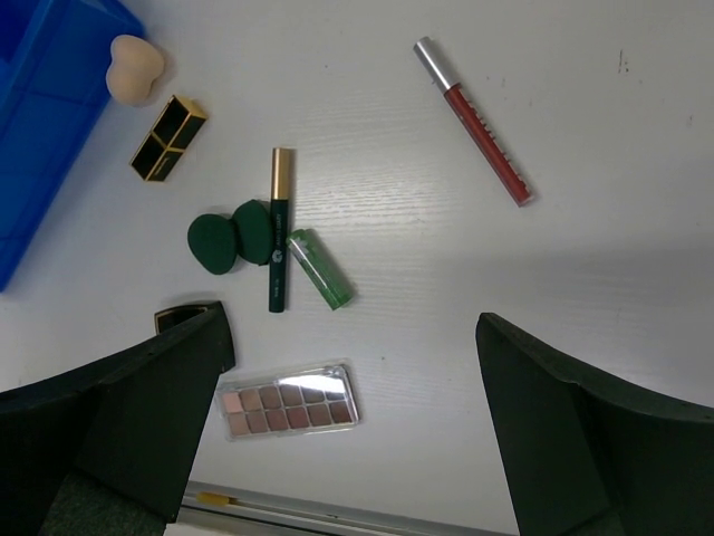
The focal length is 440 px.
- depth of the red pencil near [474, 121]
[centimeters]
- 28.9 cm
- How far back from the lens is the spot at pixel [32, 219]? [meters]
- 0.429 m
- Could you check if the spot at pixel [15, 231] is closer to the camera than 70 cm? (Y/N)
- Y
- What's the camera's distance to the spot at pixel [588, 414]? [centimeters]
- 7.4 cm
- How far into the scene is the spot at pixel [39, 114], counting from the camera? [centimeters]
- 35.2 cm
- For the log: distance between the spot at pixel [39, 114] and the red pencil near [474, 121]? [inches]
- 13.5 in
